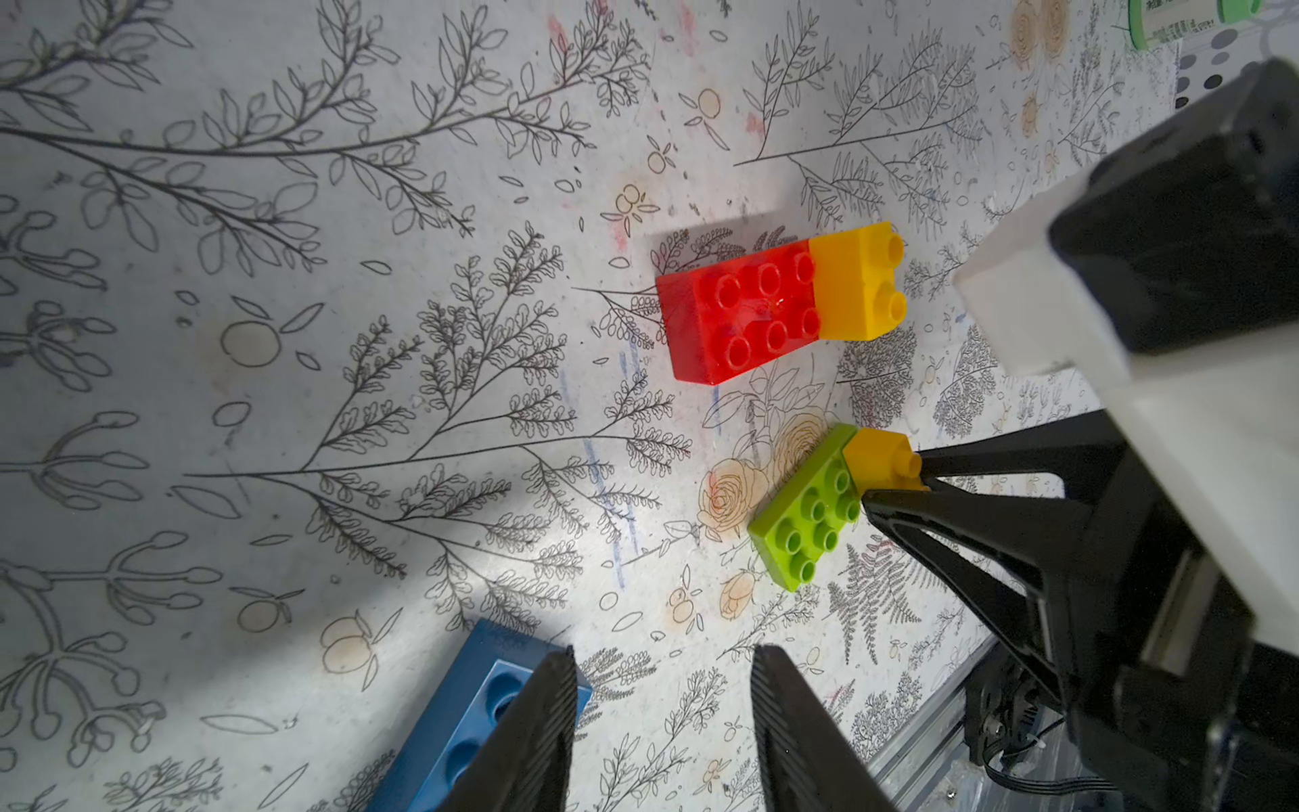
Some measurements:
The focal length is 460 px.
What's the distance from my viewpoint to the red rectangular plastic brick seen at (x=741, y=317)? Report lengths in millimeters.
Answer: 138 millimeters
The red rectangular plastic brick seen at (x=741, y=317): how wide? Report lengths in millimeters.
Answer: 31 millimeters
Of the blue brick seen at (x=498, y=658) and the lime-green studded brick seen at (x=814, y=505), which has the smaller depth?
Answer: The blue brick
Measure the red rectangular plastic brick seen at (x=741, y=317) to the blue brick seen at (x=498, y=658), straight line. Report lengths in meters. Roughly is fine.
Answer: 0.11 meters
